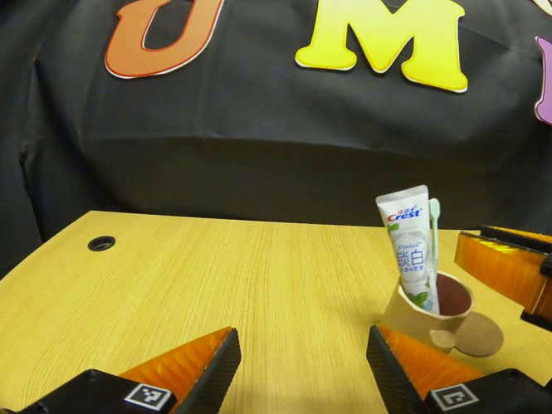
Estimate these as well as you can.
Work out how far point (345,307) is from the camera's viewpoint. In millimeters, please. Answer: It's roughly 320 mm from the lens.
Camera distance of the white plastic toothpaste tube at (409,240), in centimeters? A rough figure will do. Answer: The camera is 19 cm from the white plastic toothpaste tube at (409,240).
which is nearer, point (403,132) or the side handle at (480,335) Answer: The side handle at (480,335) is closer.
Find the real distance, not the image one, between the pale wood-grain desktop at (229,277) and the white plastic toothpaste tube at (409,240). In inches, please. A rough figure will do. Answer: ~11 in
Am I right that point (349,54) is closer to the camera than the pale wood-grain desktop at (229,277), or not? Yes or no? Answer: No
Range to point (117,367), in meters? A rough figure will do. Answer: About 0.19 m from the camera.
